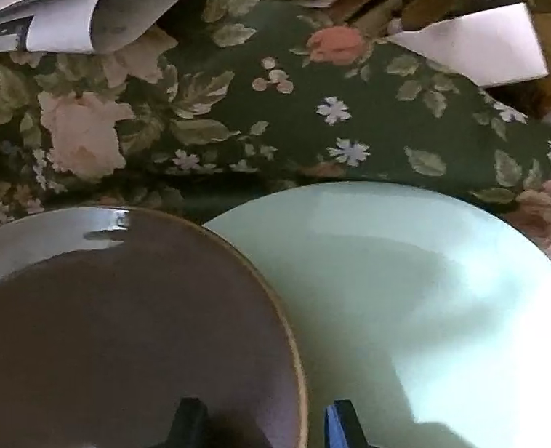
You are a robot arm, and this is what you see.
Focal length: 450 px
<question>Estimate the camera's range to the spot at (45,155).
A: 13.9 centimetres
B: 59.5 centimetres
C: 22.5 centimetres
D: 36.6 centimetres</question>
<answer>C</answer>
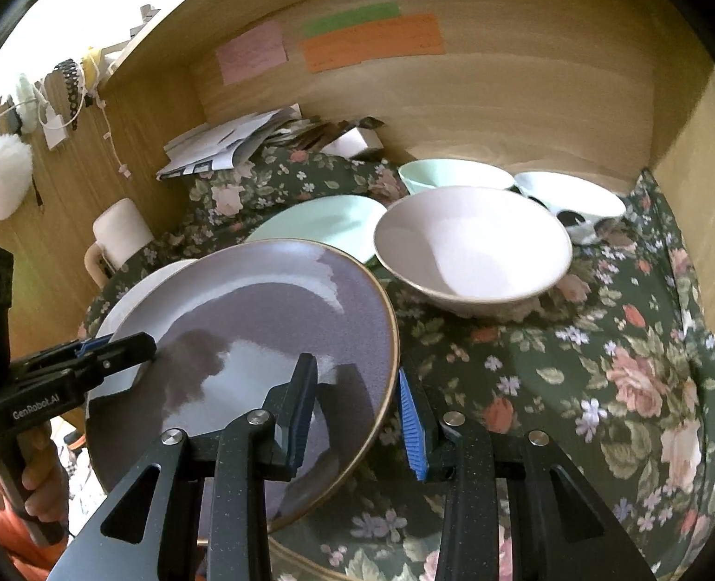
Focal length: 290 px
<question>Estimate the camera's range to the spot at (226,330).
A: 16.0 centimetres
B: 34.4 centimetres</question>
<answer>A</answer>
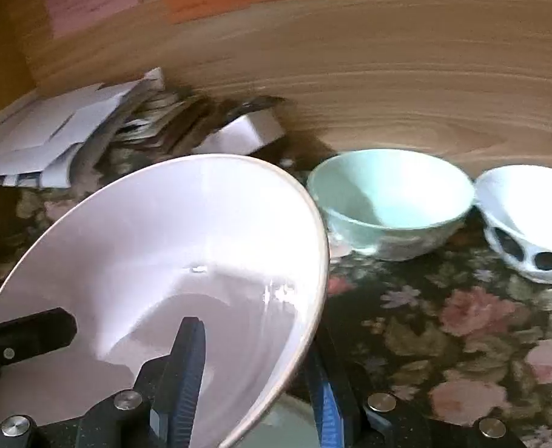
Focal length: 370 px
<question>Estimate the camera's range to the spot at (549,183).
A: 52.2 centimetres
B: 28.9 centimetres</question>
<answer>B</answer>
